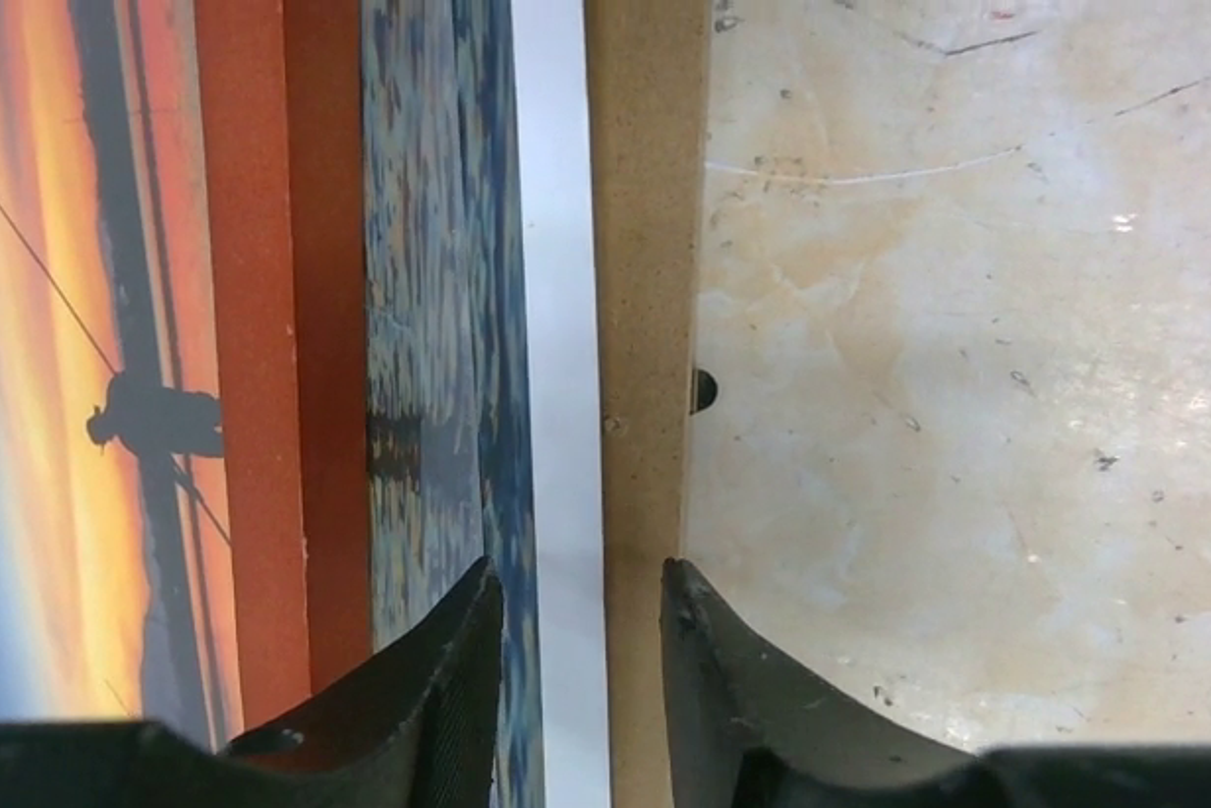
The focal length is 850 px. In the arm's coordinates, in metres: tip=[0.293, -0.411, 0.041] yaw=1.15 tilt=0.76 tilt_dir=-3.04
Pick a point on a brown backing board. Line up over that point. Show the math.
Brown backing board: pixel (647, 323)
Where the gripper would land: (621, 555)
Gap right in the picture ≈ 0.005 m
Gap up in the picture ≈ 0.044 m
Picture right, in the arm's axes = (cos(yaw), sin(yaw)) = (cos(1.15), sin(1.15)) = (0.408, 0.913)
Picture up, in the arm's axes = (-sin(yaw), cos(yaw)) = (-0.913, 0.408)
Move = gap right × picture right + gap up × picture up = 0.005 × (0.408, 0.913) + 0.044 × (-0.913, 0.408) = (-0.038, 0.023) m
Goal = tip + move = (0.293, -0.411) + (-0.038, 0.023) = (0.255, -0.388) m
Length of the move = √((-0.038)² + 0.023²) = 0.044 m
Lined up before the move (within 0.02 m)? 0.044 ≥ 0.02, so no
